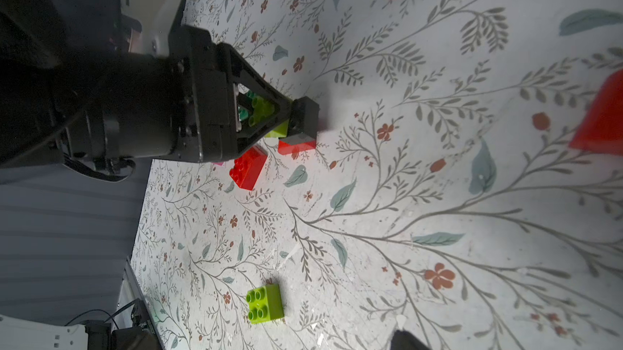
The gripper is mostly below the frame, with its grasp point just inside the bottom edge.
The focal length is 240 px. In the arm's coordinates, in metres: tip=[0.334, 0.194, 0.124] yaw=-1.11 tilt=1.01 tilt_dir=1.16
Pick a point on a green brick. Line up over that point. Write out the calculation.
Green brick: pixel (263, 299)
Where the gripper would land: (395, 313)
Gap right in the picture ~ -0.123 m
Gap up in the picture ~ 0.001 m
Picture right, in the arm's axes = (cos(yaw), sin(yaw)) = (cos(-1.11), sin(-1.11)) = (0.445, -0.896)
Picture up, in the arm's axes = (-sin(yaw), cos(yaw)) = (0.896, 0.445)
Move = gap right * picture right + gap up * picture up = -0.123 * (0.445, -0.896) + 0.001 * (0.896, 0.445) = (-0.054, 0.111) m
Target = tip + move = (0.334, 0.194) + (-0.054, 0.111) = (0.280, 0.305) m
Length of the move = sqrt((-0.054)**2 + 0.111**2) = 0.123 m
Lined up already (within 0.02 m)? 0.123 >= 0.02, so no
